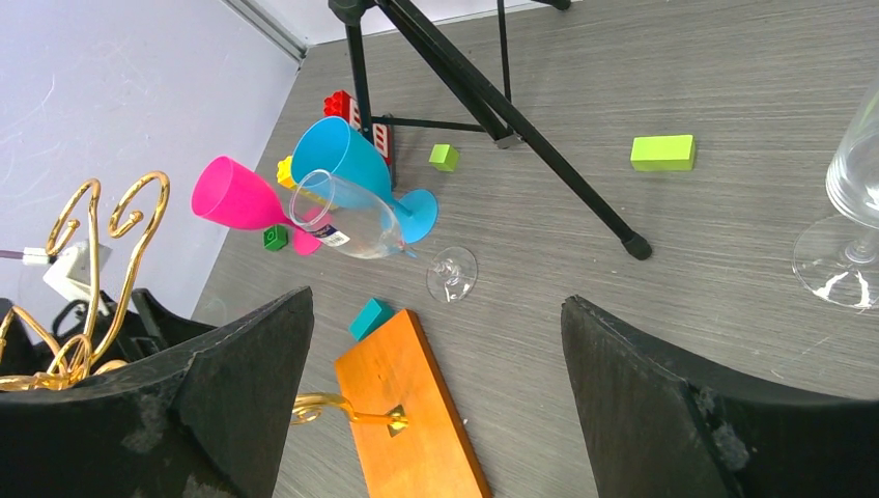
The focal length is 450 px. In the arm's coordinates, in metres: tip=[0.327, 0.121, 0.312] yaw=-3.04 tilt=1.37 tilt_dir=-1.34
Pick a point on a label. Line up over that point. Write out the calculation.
Label: pixel (328, 233)
Where the gripper would land: (626, 402)
Offset right in the picture ~ -0.163 m
Offset up in the picture ~ 0.115 m
Picture right, in the arm's axes = (cos(yaw), sin(yaw)) = (cos(-3.04), sin(-3.04)) = (-0.995, -0.101)
Picture up, in the arm's axes = (-sin(yaw), cos(yaw)) = (0.101, -0.995)
Move = offset right * picture right + offset up * picture up = -0.163 * (-0.995, -0.101) + 0.115 * (0.101, -0.995) = (0.174, -0.098) m
Target = tip + move = (0.327, 0.121) + (0.174, -0.098) = (0.501, 0.023) m
Distance to move = sqrt(0.174**2 + (-0.098)**2) = 0.200 m
Lined up to begin with (within 0.02 m)? 0.200 >= 0.02, so no
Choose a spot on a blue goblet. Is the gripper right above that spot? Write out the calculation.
Blue goblet: pixel (358, 160)
Where the gripper would land: (626, 402)
Offset right in the picture ~ -0.184 m
Offset up in the picture ~ 0.224 m
Picture right, in the arm's axes = (cos(yaw), sin(yaw)) = (cos(-3.04), sin(-3.04)) = (-0.995, -0.101)
Picture up, in the arm's axes = (-sin(yaw), cos(yaw)) = (0.101, -0.995)
Move = offset right * picture right + offset up * picture up = -0.184 * (-0.995, -0.101) + 0.224 * (0.101, -0.995) = (0.206, -0.204) m
Target = tip + move = (0.327, 0.121) + (0.206, -0.204) = (0.533, -0.083) m
Distance to move = sqrt(0.206**2 + (-0.204)**2) = 0.290 m
Lined up (within 0.02 m)? 0.290 >= 0.02, so no
